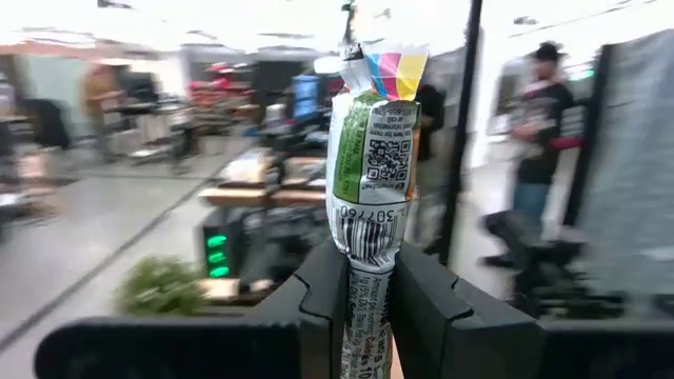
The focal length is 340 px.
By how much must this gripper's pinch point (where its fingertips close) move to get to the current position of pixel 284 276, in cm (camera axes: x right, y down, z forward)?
(-12.0, 15.0, 57.9)

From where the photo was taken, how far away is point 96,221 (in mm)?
3580

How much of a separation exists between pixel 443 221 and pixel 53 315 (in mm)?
2630

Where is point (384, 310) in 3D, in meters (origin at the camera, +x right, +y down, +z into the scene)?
(0.012, 0.031, 0.090)

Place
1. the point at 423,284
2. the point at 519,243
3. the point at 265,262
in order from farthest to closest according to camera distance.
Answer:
the point at 519,243
the point at 265,262
the point at 423,284

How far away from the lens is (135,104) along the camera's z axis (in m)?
4.948

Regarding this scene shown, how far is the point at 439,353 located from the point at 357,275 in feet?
0.101

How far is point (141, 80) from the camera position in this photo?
15.930ft

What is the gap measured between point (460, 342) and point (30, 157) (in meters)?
5.433

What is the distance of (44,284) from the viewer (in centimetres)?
250.7

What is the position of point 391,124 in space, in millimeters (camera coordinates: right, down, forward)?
(12, -16, 82)

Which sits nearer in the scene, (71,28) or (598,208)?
(598,208)

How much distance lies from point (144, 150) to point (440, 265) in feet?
19.919

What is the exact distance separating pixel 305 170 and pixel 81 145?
401.7 centimetres

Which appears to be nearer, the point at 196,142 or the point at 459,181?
the point at 459,181

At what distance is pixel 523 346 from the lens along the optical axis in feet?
0.128

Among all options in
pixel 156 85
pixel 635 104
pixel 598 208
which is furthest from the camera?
pixel 156 85

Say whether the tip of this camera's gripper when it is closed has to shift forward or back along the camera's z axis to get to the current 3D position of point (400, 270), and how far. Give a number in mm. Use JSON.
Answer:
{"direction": "back", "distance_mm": 28}

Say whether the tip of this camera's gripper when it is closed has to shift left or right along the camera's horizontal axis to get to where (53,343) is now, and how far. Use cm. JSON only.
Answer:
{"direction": "left", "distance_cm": 3.9}

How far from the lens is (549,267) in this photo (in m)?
0.824

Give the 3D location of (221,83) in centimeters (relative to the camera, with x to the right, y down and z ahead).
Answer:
(-168.4, -155.7, 486.3)

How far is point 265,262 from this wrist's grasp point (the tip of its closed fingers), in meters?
0.629

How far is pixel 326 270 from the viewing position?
0.077 meters

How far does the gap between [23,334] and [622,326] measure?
2897 millimetres

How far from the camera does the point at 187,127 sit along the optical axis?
5.148 meters

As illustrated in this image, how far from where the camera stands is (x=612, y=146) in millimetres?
2531
